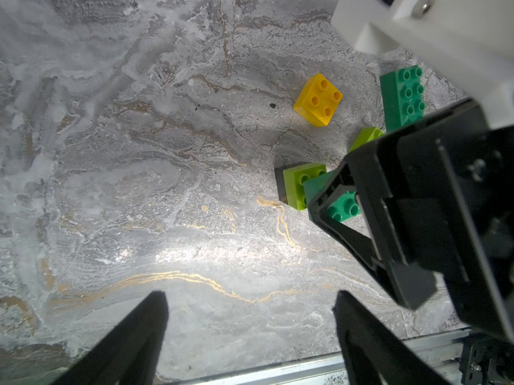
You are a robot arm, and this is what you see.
Prompt: What would it take, sideways and vertically, for the arm to point at the yellow brick? (Unit: centimetres) Round it.
Response: right: 6 cm; up: 6 cm

Prompt: What is the depth value of the yellow brick? (Unit: centimetres) Round it.
Response: 19 cm

